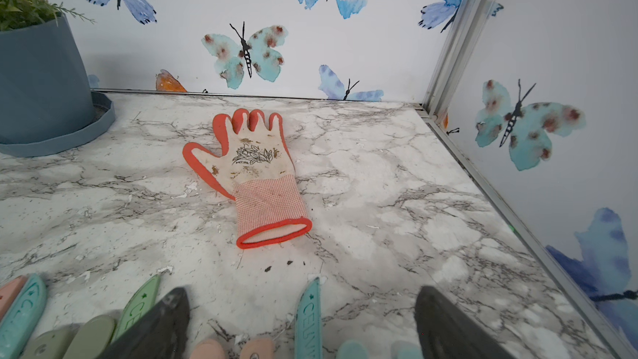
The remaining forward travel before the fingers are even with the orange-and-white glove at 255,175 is 17 centimeters.
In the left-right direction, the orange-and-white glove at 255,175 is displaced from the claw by 5 centimeters left.
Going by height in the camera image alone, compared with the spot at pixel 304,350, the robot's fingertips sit higher.
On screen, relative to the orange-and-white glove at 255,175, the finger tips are lower.
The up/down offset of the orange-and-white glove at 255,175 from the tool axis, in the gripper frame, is 4 centimeters down.
